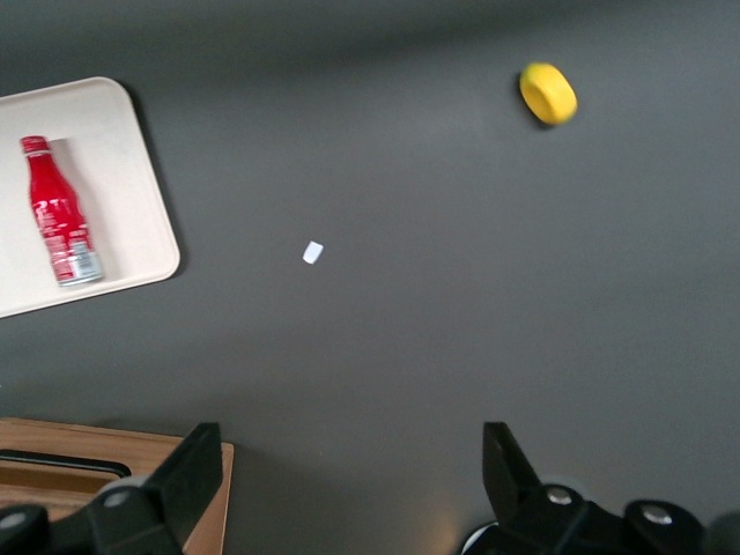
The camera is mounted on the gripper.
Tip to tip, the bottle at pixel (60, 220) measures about 193 mm.
